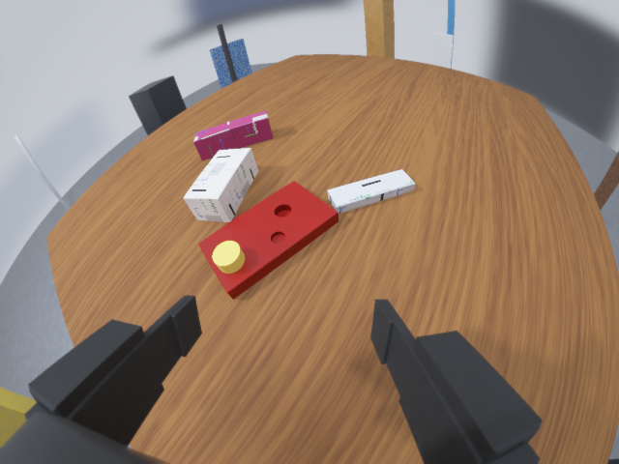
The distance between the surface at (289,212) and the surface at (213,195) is 70 millimeters.
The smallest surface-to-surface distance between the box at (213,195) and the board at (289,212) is 11 millimeters.
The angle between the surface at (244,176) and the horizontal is 90°.
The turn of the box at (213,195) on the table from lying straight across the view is 78°.
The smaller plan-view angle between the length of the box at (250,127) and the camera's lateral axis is 15°.
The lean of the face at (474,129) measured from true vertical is 90°.
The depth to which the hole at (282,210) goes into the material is 7 millimeters.
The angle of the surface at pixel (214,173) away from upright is 90°.
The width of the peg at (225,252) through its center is 23 millimeters.
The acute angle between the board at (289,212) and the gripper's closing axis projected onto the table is 39°.
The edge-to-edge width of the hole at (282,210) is 15 millimeters.
